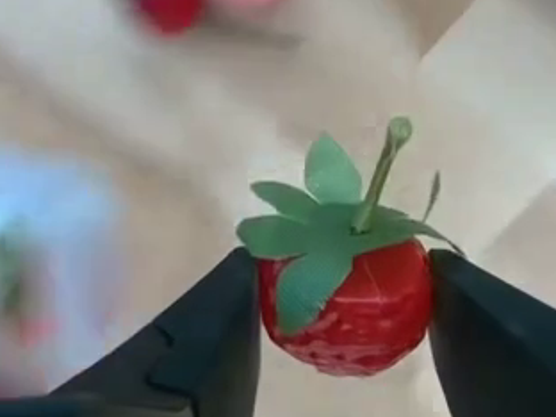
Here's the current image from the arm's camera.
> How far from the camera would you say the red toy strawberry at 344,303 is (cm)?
It's roughly 9.6 cm from the lens.
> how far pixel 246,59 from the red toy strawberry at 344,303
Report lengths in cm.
9.8 cm or so.
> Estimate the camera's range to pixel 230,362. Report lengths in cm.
Close to 7.5 cm.
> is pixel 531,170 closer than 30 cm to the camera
yep
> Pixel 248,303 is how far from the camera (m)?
It's about 0.085 m away.
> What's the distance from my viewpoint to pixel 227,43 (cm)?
Approximately 17.0 cm.
